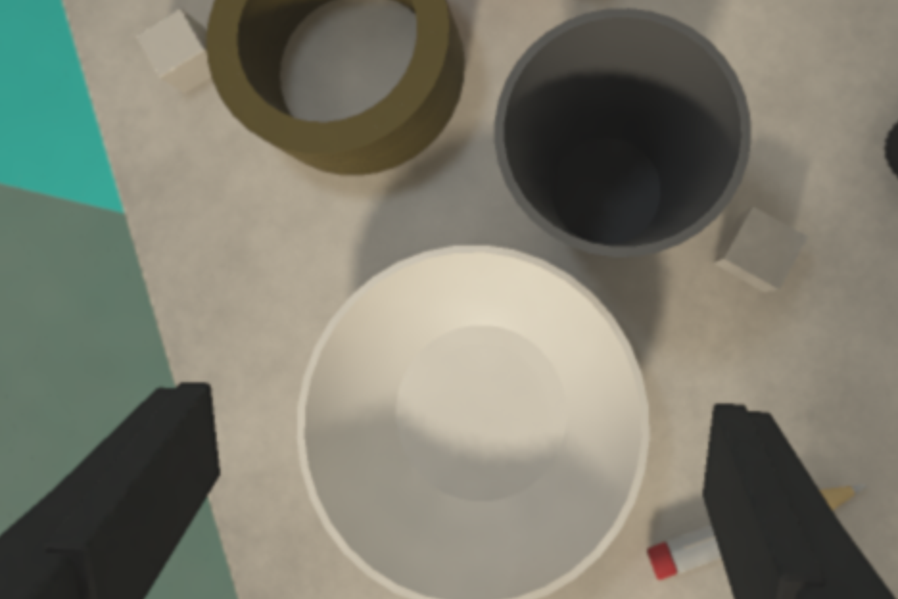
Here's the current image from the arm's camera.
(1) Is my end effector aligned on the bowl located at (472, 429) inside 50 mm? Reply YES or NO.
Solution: NO
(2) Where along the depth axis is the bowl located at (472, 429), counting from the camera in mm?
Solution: 331 mm
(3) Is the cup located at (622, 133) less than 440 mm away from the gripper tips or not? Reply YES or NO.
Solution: YES
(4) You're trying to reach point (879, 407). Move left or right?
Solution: right
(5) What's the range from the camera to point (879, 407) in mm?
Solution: 323 mm
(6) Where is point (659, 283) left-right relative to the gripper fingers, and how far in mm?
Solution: right 67 mm
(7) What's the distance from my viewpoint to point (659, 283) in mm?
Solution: 338 mm
